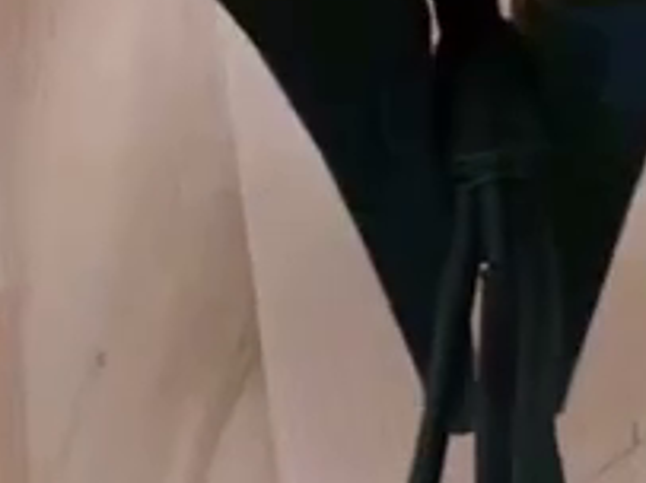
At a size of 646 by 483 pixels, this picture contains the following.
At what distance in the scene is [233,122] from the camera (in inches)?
8.57

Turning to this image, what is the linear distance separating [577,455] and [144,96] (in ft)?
0.373

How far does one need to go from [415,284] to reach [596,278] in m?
0.021

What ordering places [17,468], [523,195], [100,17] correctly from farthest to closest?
[100,17], [17,468], [523,195]

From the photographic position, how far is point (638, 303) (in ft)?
0.646

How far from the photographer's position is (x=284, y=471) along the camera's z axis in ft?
0.620

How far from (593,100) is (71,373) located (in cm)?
12.7

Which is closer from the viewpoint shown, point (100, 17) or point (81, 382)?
point (81, 382)

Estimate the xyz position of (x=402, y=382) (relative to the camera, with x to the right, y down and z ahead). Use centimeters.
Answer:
(1.5, 2.7, 19.4)

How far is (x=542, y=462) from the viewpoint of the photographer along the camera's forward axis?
0.098 m

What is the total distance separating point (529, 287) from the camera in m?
0.104

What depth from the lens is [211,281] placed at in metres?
0.205

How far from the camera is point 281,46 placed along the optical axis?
98 mm

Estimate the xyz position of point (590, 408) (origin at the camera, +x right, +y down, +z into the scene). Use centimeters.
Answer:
(5.1, 3.2, 18.9)

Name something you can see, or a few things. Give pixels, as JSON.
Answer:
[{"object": "thin black USB cable", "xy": [485, 274]}]

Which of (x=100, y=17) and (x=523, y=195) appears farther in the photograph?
(x=100, y=17)

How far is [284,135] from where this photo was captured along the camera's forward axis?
216 mm
